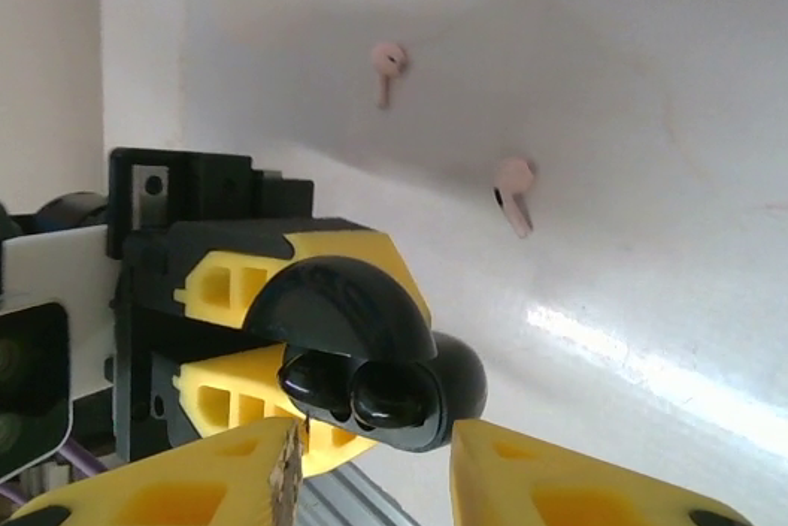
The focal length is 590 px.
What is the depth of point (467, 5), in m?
0.256
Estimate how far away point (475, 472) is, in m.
0.076
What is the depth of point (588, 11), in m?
0.216
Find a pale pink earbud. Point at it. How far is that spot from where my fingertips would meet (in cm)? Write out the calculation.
Where the fingertips would meet: at (375, 444), depth ≈ 9.4 cm
Pale pink earbud: at (514, 174), depth ≈ 24.1 cm
Ahead = object depth - fingertip depth = 24.1 - 9.4 = 14.7 cm
Right of the fingertips ≈ 5.9 cm
Down from the fingertips ≈ -5.8 cm
Total distance = sqrt(ahead^2 + right^2 + down^2) = sqrt(14.7^2 + 5.9^2 + (-5.8)^2) = 16.9 cm
